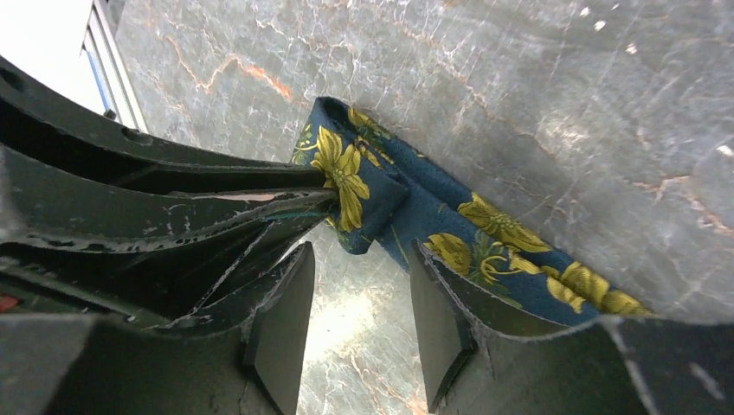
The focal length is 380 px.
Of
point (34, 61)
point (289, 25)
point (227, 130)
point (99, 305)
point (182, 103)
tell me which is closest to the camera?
point (99, 305)

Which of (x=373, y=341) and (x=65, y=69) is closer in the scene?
(x=373, y=341)

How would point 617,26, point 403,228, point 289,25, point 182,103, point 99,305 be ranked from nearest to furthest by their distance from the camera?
point 99,305, point 617,26, point 403,228, point 289,25, point 182,103

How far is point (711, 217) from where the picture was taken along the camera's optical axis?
0.110 m

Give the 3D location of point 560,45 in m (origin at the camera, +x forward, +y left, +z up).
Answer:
(0.134, -0.070, 0.059)

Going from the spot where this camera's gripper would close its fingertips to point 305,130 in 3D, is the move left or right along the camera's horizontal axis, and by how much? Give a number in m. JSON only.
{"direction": "left", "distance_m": 0.027}

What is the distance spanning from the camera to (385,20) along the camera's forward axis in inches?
7.18

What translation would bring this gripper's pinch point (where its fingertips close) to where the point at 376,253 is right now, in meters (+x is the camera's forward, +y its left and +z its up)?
(0.041, -0.007, -0.006)

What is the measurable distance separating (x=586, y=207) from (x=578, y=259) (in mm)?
19

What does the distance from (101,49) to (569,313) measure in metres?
0.552

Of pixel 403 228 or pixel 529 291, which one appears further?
pixel 403 228

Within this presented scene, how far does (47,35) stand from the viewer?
1.530 ft

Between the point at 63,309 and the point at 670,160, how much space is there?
17.3cm

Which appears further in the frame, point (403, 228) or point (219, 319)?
point (403, 228)

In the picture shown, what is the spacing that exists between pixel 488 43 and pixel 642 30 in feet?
0.168

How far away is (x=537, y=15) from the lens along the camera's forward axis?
0.138 meters

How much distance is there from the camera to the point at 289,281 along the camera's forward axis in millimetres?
103

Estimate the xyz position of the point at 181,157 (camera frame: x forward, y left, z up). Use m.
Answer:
(0.125, 0.062, 0.017)

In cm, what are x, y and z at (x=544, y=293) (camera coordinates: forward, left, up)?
(12.6, -6.1, -2.9)

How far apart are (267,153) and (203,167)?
119mm

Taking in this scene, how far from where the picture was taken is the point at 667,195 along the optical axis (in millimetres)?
116

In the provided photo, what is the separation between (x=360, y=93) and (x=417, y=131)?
0.137 ft

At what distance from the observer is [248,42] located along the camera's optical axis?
25.6cm

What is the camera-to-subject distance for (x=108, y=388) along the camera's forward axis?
0.036 metres

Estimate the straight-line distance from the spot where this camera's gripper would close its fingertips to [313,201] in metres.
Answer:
0.028

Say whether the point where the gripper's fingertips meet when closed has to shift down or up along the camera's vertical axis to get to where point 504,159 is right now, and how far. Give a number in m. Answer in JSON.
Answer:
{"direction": "up", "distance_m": 0.036}

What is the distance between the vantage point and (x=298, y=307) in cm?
11.0
